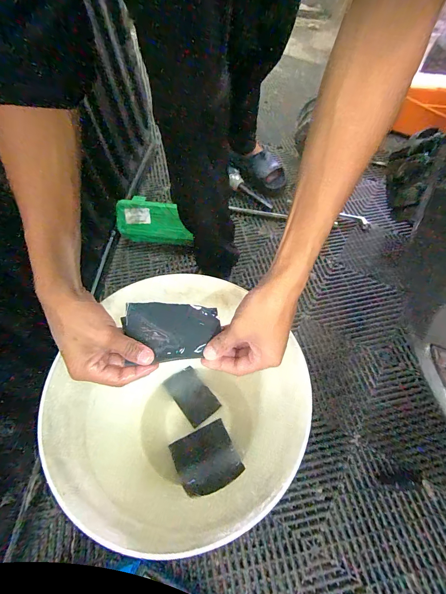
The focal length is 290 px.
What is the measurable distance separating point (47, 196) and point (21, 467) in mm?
431

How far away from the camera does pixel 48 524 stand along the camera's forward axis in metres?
0.496

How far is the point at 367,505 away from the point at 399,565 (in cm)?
8.1

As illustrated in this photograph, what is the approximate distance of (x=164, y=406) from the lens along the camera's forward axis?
22.82 inches

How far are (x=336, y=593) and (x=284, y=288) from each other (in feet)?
1.631

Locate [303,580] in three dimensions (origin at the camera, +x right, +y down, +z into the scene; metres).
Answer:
(0.125, 0.441, 0.455)

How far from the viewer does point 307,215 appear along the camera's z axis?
28.4cm

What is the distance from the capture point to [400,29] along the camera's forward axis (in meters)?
0.218

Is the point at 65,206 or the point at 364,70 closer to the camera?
the point at 364,70

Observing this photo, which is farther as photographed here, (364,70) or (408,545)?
(408,545)

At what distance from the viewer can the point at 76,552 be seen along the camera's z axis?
48.5cm

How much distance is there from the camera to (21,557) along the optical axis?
1.519ft

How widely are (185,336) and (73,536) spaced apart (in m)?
0.430

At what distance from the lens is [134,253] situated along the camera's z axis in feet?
2.615

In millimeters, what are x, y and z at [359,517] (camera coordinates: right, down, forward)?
(230, 373, 495)

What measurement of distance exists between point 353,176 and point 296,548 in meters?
0.558

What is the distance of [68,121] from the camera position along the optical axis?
0.300m

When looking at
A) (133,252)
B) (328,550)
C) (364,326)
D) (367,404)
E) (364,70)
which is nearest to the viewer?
(364,70)

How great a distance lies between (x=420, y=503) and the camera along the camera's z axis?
500 mm

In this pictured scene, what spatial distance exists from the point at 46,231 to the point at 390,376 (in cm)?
66.7

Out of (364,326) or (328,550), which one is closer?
(328,550)

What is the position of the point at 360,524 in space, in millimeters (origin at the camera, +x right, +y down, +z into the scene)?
(229, 381, 490)

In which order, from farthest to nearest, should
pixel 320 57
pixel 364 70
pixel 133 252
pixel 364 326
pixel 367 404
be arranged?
pixel 320 57, pixel 133 252, pixel 364 326, pixel 367 404, pixel 364 70
